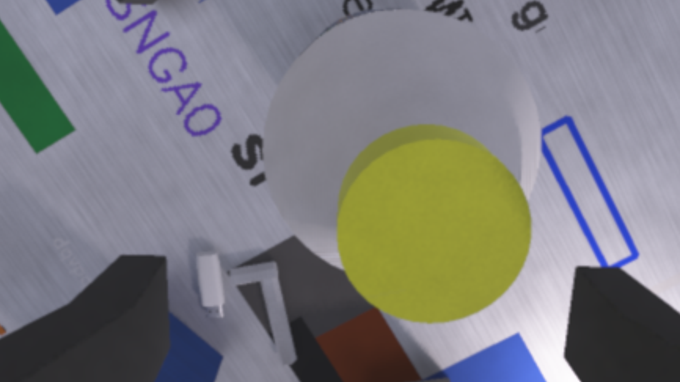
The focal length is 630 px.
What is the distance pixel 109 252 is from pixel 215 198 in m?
0.059

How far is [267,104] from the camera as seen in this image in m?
0.282

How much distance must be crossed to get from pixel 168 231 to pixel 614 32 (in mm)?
220

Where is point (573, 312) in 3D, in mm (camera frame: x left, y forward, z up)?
(-46, 126, -24)

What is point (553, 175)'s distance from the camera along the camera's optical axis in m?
0.290

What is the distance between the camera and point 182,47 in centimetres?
27.5

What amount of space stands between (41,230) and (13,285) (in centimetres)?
3.3

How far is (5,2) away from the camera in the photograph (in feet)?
0.887

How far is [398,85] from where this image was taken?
0.403 feet

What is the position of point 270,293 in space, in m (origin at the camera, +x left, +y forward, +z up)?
(0.033, 0.299, -0.048)

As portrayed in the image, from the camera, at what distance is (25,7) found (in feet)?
0.888

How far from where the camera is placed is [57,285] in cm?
30.7

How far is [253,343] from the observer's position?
12.41 inches
